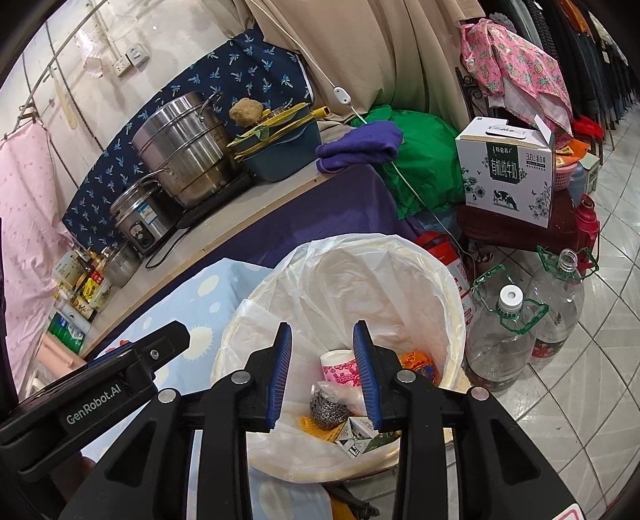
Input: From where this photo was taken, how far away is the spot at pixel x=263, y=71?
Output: The camera sees the spot at pixel x=263, y=71 at a depth of 72.0 cm.
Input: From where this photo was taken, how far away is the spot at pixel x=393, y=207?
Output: The camera sees the spot at pixel x=393, y=207 at a depth of 66.7 cm.
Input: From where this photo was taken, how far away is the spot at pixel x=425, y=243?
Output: The camera sees the spot at pixel x=425, y=243 at a depth of 74.2 cm.
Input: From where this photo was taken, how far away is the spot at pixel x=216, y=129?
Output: The camera sees the spot at pixel x=216, y=129 at a depth of 61.2 cm.
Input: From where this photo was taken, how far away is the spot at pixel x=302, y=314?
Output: The camera sees the spot at pixel x=302, y=314 at a depth of 32.7 cm.
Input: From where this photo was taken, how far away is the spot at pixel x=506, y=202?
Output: The camera sees the spot at pixel x=506, y=202 at a depth of 51.4 cm.
